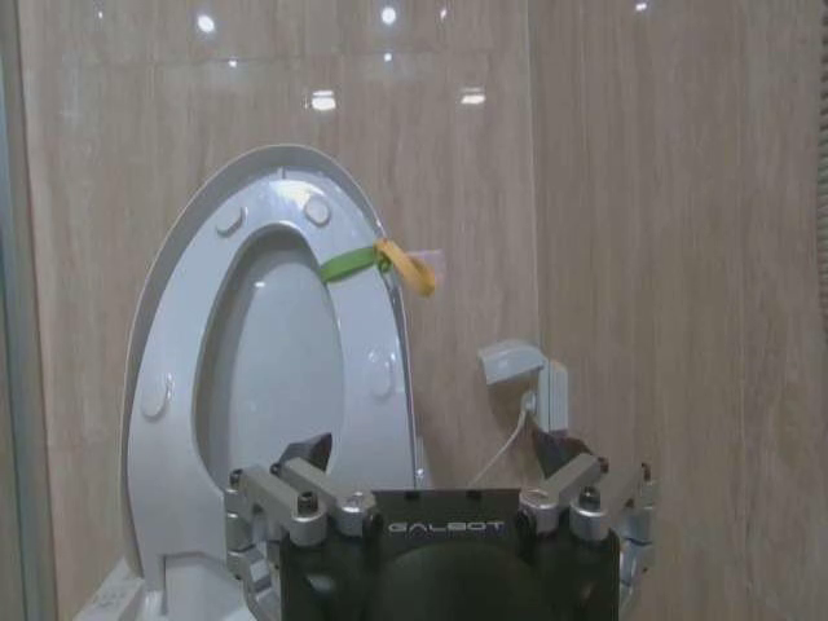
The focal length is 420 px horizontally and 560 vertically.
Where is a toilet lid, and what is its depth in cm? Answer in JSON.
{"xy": [254, 359], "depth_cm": 62.3}
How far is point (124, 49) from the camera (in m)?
0.857
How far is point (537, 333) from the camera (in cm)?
93.8
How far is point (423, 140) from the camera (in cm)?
91.1
